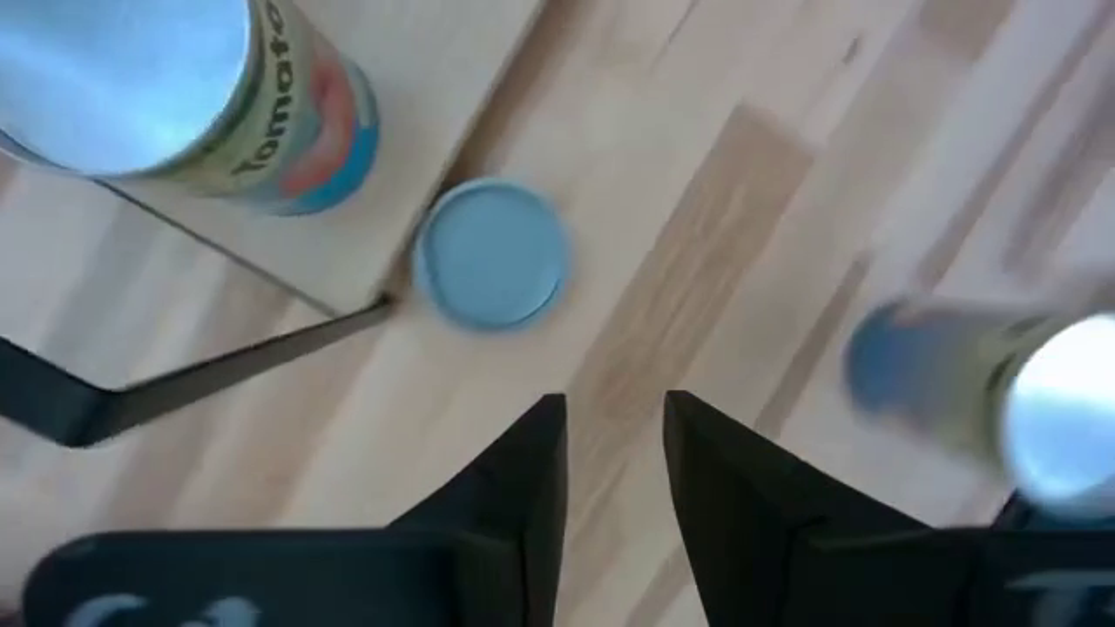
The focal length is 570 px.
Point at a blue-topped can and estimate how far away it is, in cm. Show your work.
Position in the image: (493, 253)
Edge pixels: (437, 310), (547, 200)
Apparent span = √((547 - 437)² + (310 - 200)²) = 156 px
True span ≈ 6.6 cm
Depth = focal length × true span / apparent span = 570 × 6.6 / 156 = 24.1 cm
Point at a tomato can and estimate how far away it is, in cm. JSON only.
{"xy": [148, 79], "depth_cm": 12.1}
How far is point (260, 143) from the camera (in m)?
0.141
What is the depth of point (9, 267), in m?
0.256
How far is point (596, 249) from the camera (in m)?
0.271
